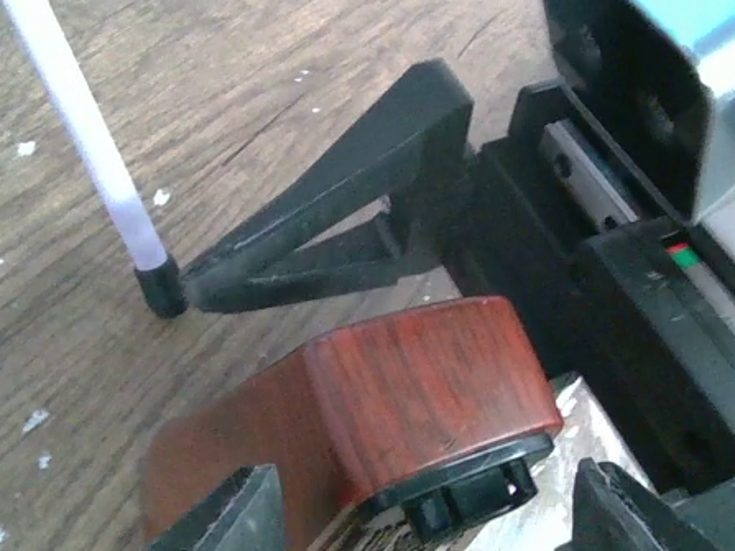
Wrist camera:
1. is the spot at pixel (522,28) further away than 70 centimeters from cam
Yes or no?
no
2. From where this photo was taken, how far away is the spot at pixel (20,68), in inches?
The camera is 13.6 inches from the spot at pixel (20,68).
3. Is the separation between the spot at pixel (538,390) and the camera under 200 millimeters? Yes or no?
yes
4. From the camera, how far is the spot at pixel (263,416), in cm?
Depth: 11.7 centimeters.
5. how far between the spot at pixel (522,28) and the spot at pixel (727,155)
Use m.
About 0.431 meters.
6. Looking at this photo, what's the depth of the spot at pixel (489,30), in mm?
Roughly 466 millimeters.
